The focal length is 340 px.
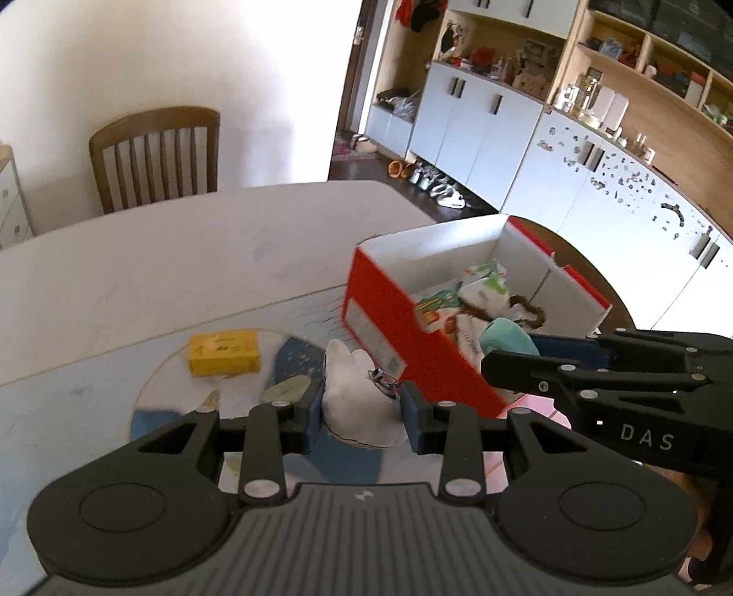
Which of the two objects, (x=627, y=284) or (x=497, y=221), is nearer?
(x=497, y=221)

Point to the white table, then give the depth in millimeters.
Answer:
[161,257], 424 millimeters

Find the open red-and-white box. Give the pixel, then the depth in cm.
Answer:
(403,339), 31.9 cm

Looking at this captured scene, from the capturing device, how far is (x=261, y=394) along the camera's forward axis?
321mm

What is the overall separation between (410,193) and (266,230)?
2.134 meters

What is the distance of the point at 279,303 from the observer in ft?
1.348

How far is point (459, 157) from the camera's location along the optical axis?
2.229 m

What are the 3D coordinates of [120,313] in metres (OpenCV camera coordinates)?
(-0.297, 0.009, 0.344)

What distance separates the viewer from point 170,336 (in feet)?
1.122

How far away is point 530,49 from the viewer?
1.705 meters

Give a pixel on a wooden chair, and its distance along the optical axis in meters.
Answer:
[156, 156], 0.928 meters

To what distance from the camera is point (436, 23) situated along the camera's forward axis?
2.154m

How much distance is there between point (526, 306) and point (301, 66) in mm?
1163

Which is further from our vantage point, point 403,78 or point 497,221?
point 403,78

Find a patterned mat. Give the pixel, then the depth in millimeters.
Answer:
(92, 399), 262 millimeters

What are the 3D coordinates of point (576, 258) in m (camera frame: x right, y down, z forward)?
(0.458, -0.103, 0.634)

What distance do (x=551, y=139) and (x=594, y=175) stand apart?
1.098 ft

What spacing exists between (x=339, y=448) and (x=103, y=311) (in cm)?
32.9

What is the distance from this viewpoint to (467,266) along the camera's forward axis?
1.667 feet

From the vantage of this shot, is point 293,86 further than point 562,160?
No

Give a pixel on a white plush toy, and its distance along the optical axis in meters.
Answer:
(355, 404), 0.134 meters

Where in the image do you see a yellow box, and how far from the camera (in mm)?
(225, 353), 310 mm

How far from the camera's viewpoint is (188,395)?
0.301 metres
